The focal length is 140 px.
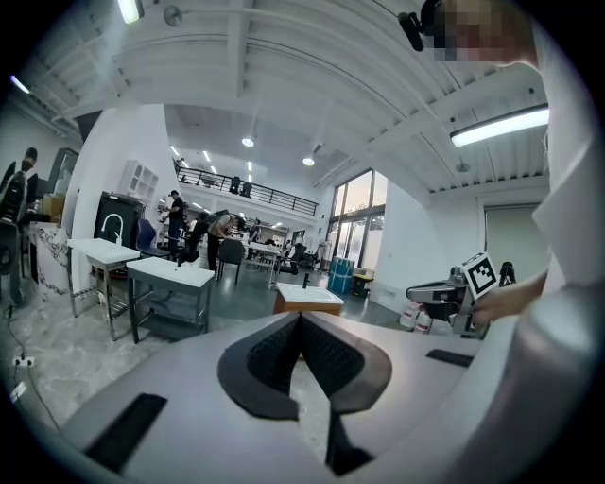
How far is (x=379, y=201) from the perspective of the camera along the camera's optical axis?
13.841 feet

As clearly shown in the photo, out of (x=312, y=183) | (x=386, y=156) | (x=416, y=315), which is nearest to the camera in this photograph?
(x=386, y=156)

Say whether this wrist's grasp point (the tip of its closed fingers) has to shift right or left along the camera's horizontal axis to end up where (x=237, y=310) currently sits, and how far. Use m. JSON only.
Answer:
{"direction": "left", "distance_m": 0.744}

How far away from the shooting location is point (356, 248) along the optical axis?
4.873 metres

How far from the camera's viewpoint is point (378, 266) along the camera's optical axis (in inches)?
135.90

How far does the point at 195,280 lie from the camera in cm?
98.0

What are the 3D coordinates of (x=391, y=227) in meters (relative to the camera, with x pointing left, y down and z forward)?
(-2.364, -0.422, 3.297)

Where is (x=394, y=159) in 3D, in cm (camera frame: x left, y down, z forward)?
(-150.6, -134.5, 183.3)

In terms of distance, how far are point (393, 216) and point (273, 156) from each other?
17.850ft

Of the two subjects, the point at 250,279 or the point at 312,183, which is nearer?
the point at 250,279

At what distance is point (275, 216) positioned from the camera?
262.48 inches

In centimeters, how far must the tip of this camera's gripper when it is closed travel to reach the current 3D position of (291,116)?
201.0

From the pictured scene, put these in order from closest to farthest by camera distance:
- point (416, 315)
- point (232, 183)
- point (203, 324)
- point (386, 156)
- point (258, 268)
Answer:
point (203, 324) < point (386, 156) < point (416, 315) < point (258, 268) < point (232, 183)

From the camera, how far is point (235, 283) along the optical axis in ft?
7.743

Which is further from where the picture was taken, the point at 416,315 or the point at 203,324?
the point at 416,315

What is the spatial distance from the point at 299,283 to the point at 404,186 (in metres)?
3.089

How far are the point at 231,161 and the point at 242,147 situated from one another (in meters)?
0.866

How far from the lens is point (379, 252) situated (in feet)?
11.579

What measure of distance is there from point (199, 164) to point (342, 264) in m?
7.381

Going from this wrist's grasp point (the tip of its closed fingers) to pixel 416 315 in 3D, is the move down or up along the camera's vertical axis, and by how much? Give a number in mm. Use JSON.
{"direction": "down", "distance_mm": 1234}

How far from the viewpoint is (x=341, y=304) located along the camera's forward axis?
131.1 cm

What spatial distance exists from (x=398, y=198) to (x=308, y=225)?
415.5 centimetres

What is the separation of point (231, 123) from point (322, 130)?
516.0cm

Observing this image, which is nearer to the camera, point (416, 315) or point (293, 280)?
point (416, 315)

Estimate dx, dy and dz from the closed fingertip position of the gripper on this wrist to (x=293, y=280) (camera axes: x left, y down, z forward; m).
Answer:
(0.174, 0.905, 3.550)

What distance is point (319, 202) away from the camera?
7.187 meters

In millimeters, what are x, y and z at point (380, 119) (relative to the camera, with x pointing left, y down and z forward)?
(-974, -1504, 1265)
